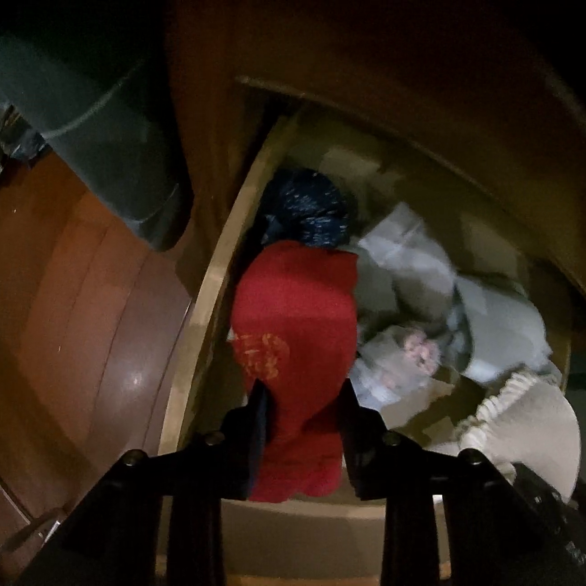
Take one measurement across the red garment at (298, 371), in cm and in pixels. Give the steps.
True size ≈ 4.5 cm
Edges: (244, 371), (348, 371)
Apparent size = 348 - 244 = 104 px
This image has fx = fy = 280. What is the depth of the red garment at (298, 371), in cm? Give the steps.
Depth = focal length * true size / apparent size = 280 * 4.5 / 104 = 12.1 cm
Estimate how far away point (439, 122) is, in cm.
7.0
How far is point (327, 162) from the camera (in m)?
0.23
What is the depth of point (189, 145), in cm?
12.1
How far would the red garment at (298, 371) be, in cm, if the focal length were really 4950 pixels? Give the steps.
Depth = focal length * true size / apparent size = 4950 * 4.5 / 104 = 214.2 cm
